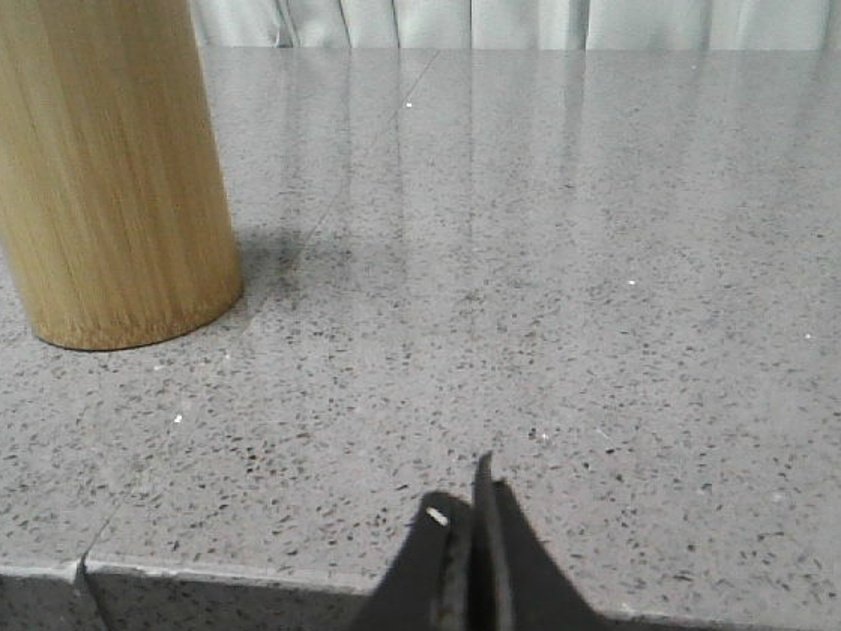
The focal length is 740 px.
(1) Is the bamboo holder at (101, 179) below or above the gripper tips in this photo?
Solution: above
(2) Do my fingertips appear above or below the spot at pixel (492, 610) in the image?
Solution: above
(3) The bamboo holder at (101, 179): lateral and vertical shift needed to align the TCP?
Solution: left 118mm, then up 36mm
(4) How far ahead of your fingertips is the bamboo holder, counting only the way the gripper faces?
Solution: 144mm
